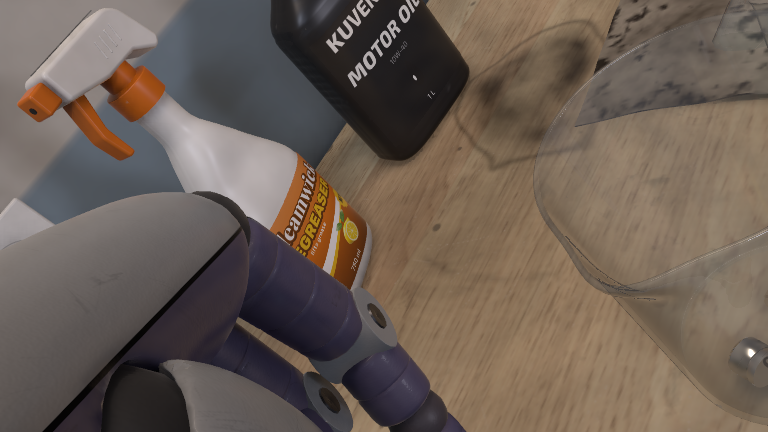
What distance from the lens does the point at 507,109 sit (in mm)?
584

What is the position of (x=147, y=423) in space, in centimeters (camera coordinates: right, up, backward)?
(-2.6, -2.3, -7.7)

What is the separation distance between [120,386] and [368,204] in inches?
21.40

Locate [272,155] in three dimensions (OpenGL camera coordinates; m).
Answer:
(-0.080, 0.044, -0.511)

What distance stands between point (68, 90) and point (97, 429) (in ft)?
1.243

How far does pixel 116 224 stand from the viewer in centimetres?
10.3

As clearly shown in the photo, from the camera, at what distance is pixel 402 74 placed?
0.594 meters

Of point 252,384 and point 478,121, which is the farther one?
point 478,121

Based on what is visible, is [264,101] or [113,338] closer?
[113,338]

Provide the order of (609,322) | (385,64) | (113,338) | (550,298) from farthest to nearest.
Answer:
1. (385,64)
2. (550,298)
3. (609,322)
4. (113,338)

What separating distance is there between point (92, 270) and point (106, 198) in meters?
0.538

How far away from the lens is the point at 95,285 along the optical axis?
0.086 m

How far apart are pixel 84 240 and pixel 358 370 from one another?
0.087 metres

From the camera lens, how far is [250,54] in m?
0.668

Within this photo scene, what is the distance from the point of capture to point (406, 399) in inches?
6.68

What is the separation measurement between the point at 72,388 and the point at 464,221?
46.8 centimetres

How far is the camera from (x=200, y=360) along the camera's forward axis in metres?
0.105

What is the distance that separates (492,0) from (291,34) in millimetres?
263

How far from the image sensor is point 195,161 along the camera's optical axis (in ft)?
1.540

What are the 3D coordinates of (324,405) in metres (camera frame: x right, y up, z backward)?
(-0.014, -0.045, -0.168)

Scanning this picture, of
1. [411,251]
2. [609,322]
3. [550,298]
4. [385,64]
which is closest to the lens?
[609,322]

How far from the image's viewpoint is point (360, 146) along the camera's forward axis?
693mm

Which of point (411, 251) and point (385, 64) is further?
point (385, 64)
